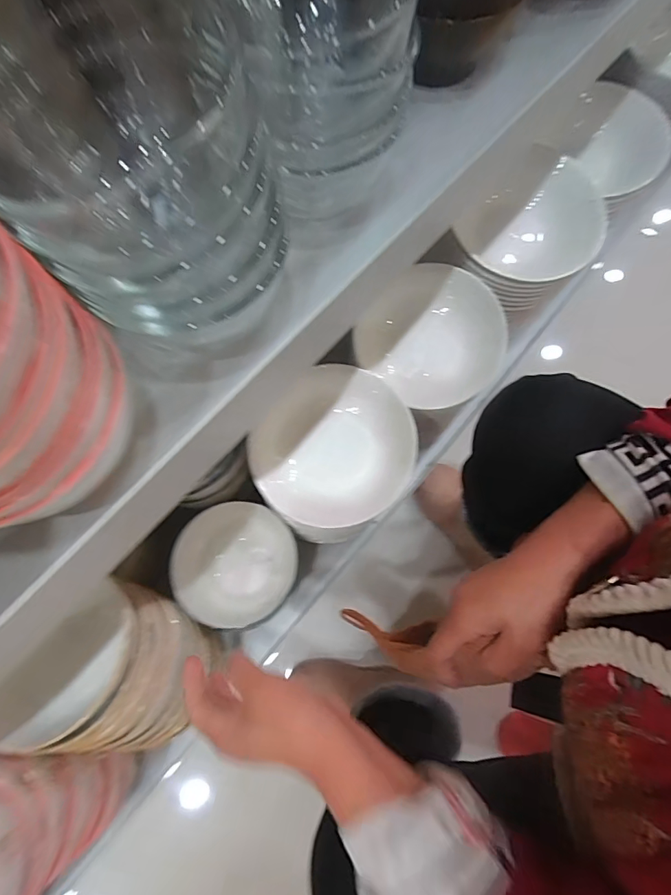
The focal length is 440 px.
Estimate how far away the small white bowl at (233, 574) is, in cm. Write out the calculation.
Edges: (169, 565), (298, 565)
Physical size ≈ 16.8 cm
Size in pixels = 298 - 169 = 129 px
Depth = focal length · physical size / size in pixels = 440 · 16.8 / 129 = 57.3 cm
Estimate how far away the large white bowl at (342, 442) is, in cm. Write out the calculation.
Edges: (270, 508), (391, 387)
Physical size ≈ 19.0 cm
Size in pixels = √((391 - 270)² + (508 - 387)²) = 171 px
Depth = focal length · physical size / size in pixels = 440 · 19.0 / 171 = 48.9 cm
